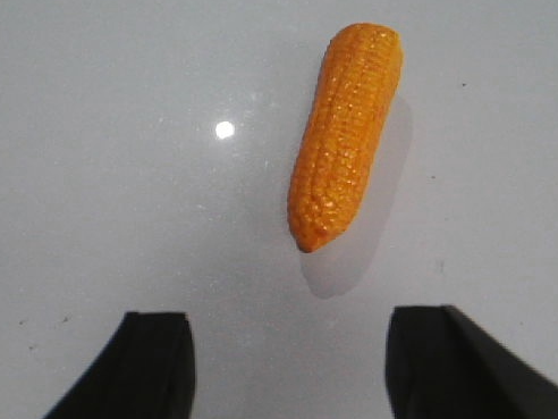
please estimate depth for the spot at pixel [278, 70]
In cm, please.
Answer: 35.4cm
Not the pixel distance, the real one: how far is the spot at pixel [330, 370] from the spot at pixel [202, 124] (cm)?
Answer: 16.3cm
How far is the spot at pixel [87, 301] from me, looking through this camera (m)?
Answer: 0.302m
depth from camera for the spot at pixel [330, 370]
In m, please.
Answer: 0.280m
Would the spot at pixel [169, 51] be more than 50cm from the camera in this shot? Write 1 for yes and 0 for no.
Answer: 0
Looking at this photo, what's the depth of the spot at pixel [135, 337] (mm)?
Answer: 94mm
